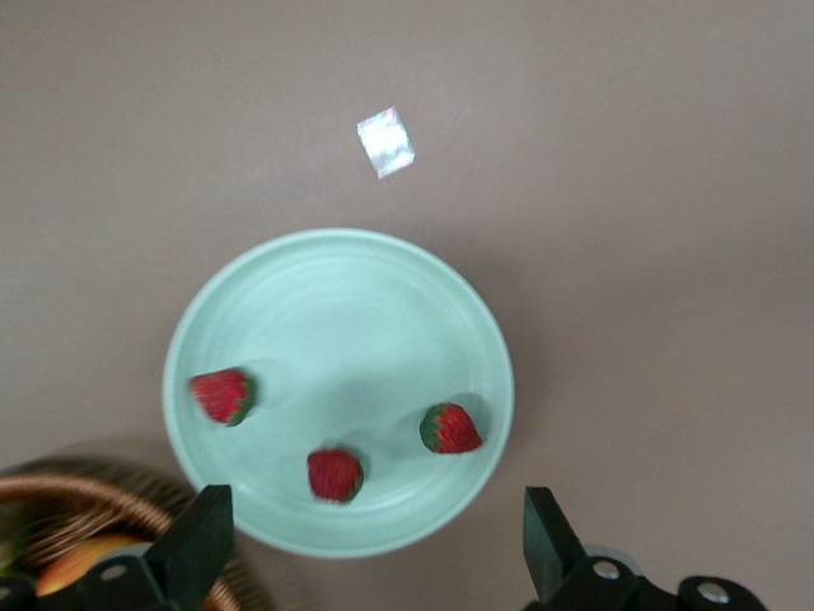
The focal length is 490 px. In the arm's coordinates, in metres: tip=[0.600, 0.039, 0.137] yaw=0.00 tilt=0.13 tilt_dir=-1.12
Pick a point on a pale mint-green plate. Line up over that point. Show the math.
Pale mint-green plate: pixel (358, 331)
Where the gripper would land: (380, 364)
Offset right in the image ~ -0.013 m
Offset up in the image ~ 0.021 m
Image right, in the arm's axes = (cos(yaw), sin(yaw)) = (cos(0.00), sin(0.00)) = (1.000, 0.000)
Image up, in the arm's axes = (-sin(yaw), cos(yaw)) = (0.000, 1.000)
Move = offset right * image right + offset up * image up = -0.013 * (1.000, 0.000) + 0.021 * (0.000, 1.000) = (-0.013, 0.021) m
Target = tip + move = (0.600, 0.039) + (-0.013, 0.021) = (0.587, 0.060) m
Distance to move = sqrt((-0.013)**2 + 0.021**2) = 0.025 m
Already lined up (within 0.02 m)? 0.025 >= 0.02, so no
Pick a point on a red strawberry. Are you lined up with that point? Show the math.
Red strawberry: pixel (448, 429)
Where the gripper would land: (380, 364)
Offset right in the image ~ 0.038 m
Offset up in the image ~ -0.033 m
Image right, in the arm's axes = (cos(yaw), sin(yaw)) = (cos(0.00), sin(0.00)) = (1.000, 0.000)
Image up, in the arm's axes = (-sin(yaw), cos(yaw)) = (0.000, 1.000)
Move = offset right * image right + offset up * image up = 0.038 * (1.000, 0.000) + (-0.033) * (0.000, 1.000) = (0.038, -0.033) m
Target = tip + move = (0.600, 0.039) + (0.038, -0.033) = (0.638, 0.006) m
Distance to move = sqrt(0.038**2 + (-0.033)**2) = 0.050 m
Lined up (within 0.02 m)? 0.050 >= 0.02, so no
